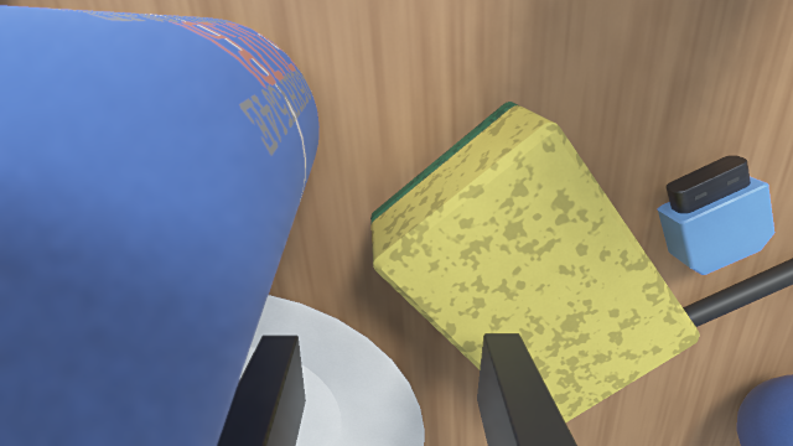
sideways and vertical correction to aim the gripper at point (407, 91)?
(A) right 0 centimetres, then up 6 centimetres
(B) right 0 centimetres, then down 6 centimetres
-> (A)
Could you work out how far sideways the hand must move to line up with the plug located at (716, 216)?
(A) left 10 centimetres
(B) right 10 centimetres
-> (B)
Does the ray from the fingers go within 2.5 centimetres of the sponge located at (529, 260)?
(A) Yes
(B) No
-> (B)
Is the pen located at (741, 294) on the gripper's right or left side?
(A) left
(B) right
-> (B)
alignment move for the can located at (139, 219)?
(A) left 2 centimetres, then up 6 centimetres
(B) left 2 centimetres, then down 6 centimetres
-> (A)
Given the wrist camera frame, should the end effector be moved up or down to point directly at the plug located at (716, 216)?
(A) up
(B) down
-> (A)
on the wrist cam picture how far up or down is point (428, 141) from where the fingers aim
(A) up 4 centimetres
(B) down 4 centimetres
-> (A)
